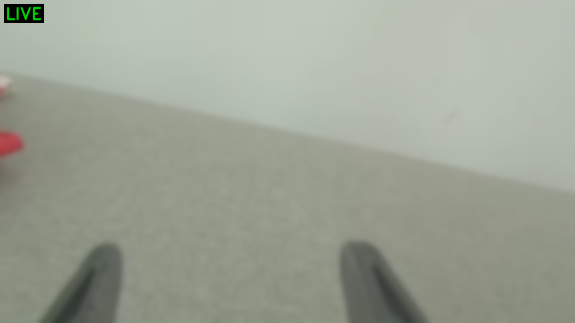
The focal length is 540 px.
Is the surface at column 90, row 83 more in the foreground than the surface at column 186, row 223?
no
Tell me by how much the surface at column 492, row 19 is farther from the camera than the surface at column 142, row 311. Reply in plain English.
My estimate is 387 millimetres.
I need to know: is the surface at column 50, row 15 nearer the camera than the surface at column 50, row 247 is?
no
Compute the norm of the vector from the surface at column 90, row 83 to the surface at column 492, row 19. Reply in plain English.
Around 450 millimetres.
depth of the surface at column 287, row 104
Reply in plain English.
644 millimetres from the camera.
